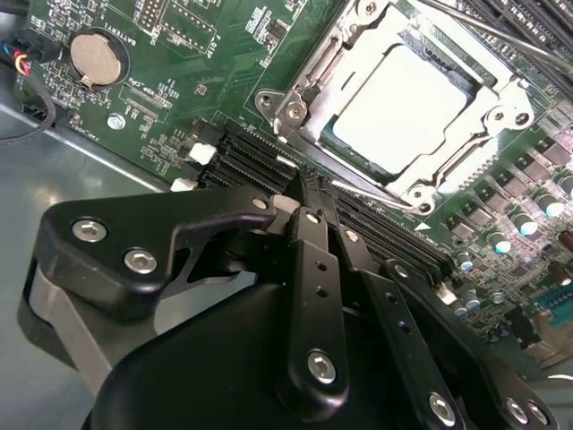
What depth would a depth sensor at the camera report for the thin locking lever located at [501, 36]?
A. 0.211 meters B. 0.131 meters C. 0.081 meters
=> B
What depth would a depth sensor at the camera report for the green board located at [198, 54]?
A. 0.143 meters B. 0.036 meters C. 0.072 meters
=> A
What depth would a depth sensor at the camera report for the coin battery located at [94, 55]?
A. 0.140 meters B. 0.262 meters C. 0.075 meters
=> A
